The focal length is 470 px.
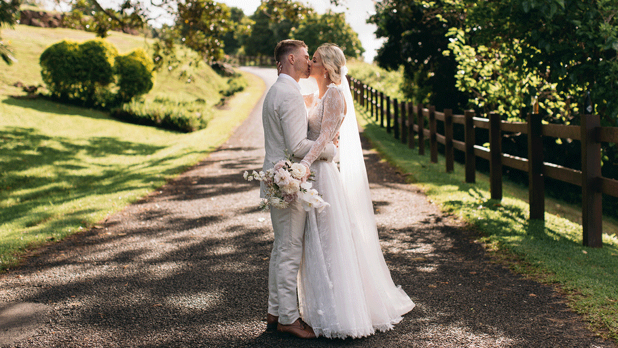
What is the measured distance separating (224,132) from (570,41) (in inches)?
508

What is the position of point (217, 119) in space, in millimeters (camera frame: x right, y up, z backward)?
(-4134, 2444, -21109)

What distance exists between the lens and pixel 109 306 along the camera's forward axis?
3.96 m

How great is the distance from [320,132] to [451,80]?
15.6 metres

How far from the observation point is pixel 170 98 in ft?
76.2

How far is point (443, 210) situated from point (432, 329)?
3.68m

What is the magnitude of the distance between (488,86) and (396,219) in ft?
14.3

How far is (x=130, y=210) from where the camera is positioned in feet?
24.1

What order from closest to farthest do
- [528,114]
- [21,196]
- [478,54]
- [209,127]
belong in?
[528,114] < [21,196] < [478,54] < [209,127]

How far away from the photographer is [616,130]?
4852 mm

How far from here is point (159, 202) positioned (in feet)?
25.6

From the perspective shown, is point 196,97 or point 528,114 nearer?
point 528,114

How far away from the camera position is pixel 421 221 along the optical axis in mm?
6363

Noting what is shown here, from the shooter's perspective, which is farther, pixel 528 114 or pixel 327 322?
pixel 528 114

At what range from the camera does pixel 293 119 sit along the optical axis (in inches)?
125

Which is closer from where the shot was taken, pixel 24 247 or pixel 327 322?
pixel 327 322

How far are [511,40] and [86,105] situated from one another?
56.3ft

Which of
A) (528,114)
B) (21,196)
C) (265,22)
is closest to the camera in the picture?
(528,114)

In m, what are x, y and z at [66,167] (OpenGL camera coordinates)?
(-5.77, 0.15, -11.08)

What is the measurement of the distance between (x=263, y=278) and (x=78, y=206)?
14.6ft

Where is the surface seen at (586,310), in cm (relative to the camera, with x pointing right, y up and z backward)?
(214, -106, -360)

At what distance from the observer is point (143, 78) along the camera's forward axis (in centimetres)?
2014

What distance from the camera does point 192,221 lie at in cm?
663
